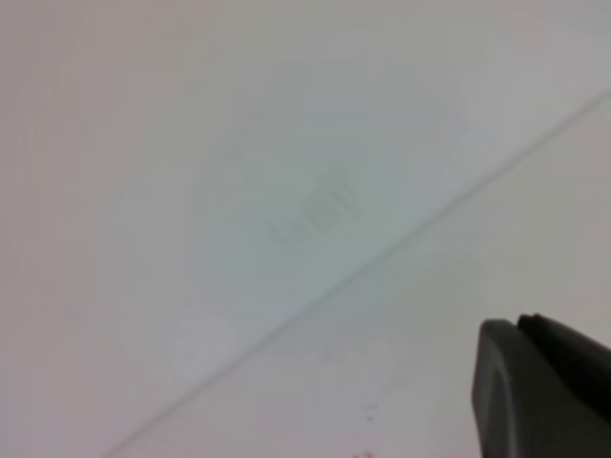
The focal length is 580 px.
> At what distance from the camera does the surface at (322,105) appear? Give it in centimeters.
approx. 52.0 centimeters
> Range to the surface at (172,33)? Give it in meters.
approx. 0.482 meters
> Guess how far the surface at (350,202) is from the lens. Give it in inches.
approx. 21.7 inches
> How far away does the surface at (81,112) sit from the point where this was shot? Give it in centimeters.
approx. 48.7 centimeters
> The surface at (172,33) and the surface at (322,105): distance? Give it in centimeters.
approx. 14.0 centimeters
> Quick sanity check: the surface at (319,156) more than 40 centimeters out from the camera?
yep
